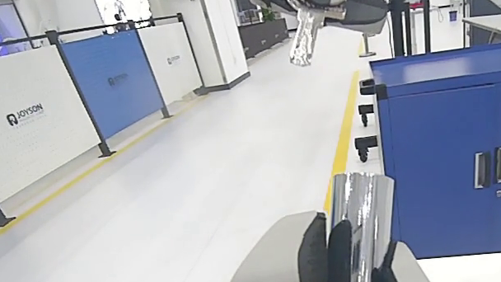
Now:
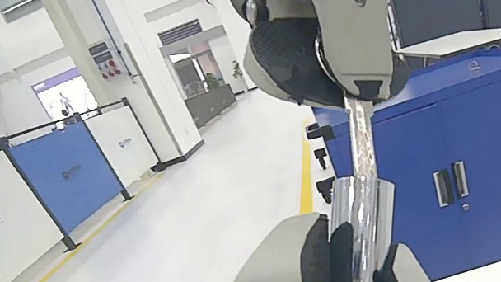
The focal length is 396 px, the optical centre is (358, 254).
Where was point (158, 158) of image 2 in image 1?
[202, 82]
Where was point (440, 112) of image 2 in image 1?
[497, 94]
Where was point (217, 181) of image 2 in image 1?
[256, 117]
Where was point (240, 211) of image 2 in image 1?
[274, 151]
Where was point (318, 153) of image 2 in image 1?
[362, 109]
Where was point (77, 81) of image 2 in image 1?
out of view
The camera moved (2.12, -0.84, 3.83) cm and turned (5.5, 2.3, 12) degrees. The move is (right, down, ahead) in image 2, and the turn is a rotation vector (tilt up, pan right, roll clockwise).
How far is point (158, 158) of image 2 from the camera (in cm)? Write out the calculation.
In image 1: (202, 82)
Lens distortion: small
With the camera's turn undone = (202, 82) rotated by (-5.5, -2.3, -12) degrees = (161, 159)
Parallax in x = 161 - 158 = 3 px, too small to triangulate
Estimated depth ~ 591.9 cm
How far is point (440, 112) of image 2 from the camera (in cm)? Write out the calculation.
In image 1: (497, 94)
Lens distortion: small
With the camera's turn undone = (497, 94) rotated by (-5.5, -2.3, -12) degrees = (444, 116)
Parallax in x = 444 - 440 = 4 px, too small to triangulate
Estimated depth ~ 106.9 cm
